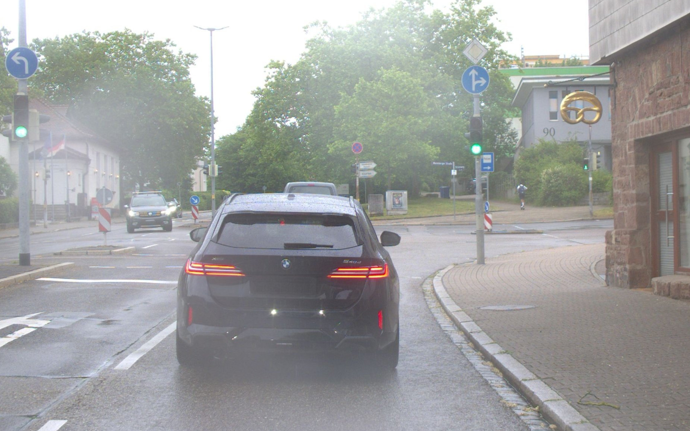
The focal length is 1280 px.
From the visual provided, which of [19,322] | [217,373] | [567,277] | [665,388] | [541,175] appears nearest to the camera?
[665,388]

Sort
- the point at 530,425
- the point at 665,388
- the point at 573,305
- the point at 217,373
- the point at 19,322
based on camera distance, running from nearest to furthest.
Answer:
1. the point at 530,425
2. the point at 665,388
3. the point at 217,373
4. the point at 19,322
5. the point at 573,305

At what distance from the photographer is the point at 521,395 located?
9.97 m

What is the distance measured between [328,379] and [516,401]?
4.76 feet

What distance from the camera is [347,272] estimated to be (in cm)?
995

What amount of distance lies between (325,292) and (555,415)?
210 centimetres

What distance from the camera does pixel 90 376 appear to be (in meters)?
10.5

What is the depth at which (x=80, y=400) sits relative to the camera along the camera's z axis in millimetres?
9259

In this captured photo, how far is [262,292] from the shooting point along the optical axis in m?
9.86

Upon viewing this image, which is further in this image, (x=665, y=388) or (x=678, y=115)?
(x=678, y=115)

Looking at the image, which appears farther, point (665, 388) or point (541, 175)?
point (541, 175)

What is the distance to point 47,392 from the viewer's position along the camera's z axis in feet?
31.9

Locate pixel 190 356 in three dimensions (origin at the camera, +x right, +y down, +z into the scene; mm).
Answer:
(-1195, 1084, 9934)

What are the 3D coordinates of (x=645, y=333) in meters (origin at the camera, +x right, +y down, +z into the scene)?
(2.97, 1.17, 12.71)

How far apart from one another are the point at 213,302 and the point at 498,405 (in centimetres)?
232

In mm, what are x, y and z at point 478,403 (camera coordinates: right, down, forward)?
(991, 1392, 9541)

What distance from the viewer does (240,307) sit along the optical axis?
32.5ft

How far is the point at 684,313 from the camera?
560 inches

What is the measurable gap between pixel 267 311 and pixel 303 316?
284 mm

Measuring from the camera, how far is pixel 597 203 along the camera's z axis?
7403 cm

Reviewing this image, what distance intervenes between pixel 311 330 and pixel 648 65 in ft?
29.9

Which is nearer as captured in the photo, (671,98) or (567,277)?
(671,98)

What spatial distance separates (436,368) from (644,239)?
8351 millimetres
